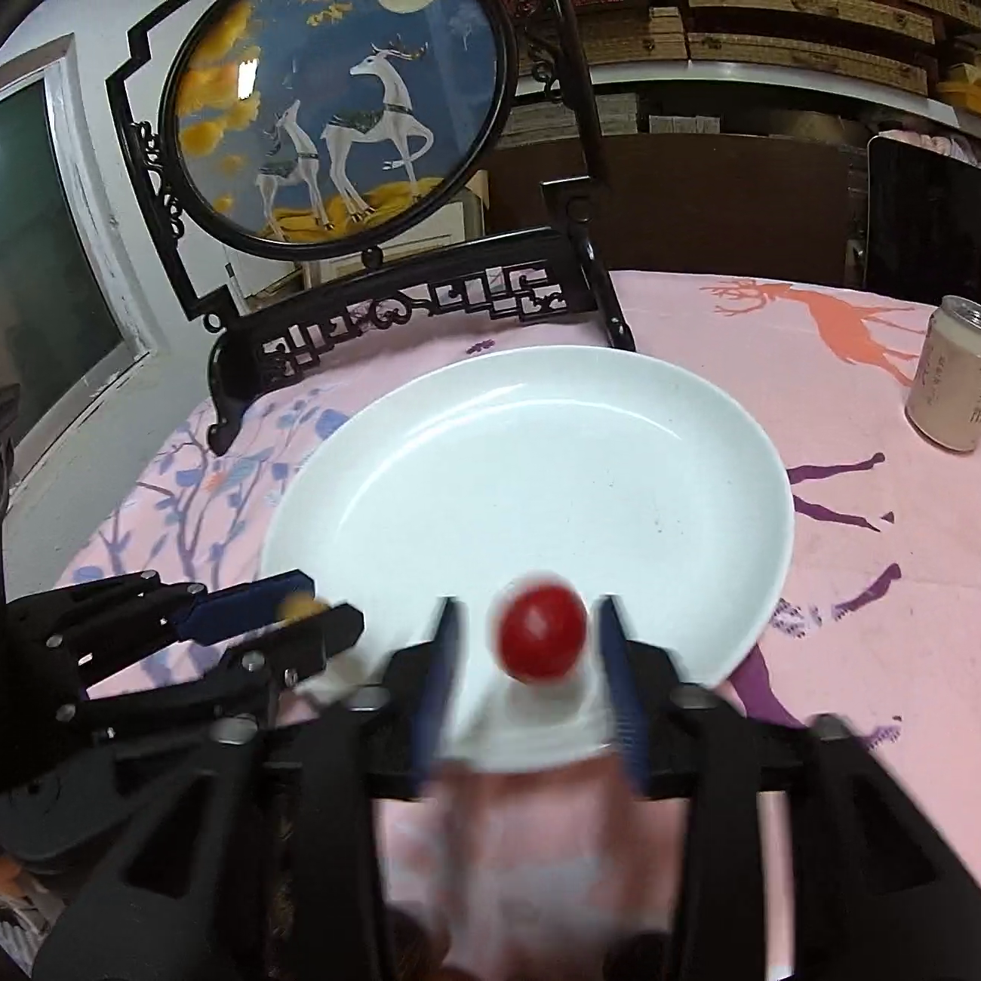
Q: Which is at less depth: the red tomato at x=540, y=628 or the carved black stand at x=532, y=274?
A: The red tomato, it seems.
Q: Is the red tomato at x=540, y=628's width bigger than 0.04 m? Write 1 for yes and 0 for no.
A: 0
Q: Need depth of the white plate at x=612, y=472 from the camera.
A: About 24.5 cm from the camera.
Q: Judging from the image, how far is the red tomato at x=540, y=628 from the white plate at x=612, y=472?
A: Around 14.6 cm, point to point.
